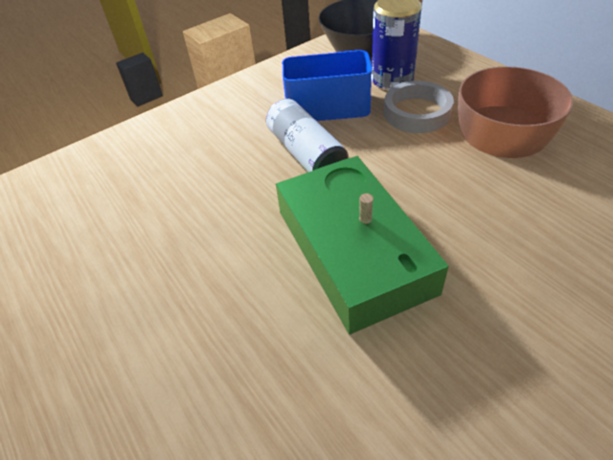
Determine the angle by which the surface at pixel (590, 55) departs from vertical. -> 0 degrees.
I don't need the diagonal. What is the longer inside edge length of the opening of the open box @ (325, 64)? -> 120 mm.
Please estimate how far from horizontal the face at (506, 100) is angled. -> 74 degrees.
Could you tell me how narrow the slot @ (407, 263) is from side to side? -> 11 mm.
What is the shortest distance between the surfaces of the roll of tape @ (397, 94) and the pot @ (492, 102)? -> 10 mm.
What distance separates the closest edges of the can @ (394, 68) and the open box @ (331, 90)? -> 22 mm.
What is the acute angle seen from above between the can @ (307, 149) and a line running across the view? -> 60 degrees.
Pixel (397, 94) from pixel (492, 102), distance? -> 137 mm.
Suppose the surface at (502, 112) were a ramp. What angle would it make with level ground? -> 0 degrees.
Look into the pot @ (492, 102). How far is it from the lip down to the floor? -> 55 mm.
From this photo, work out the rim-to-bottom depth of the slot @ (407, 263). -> 8 mm.
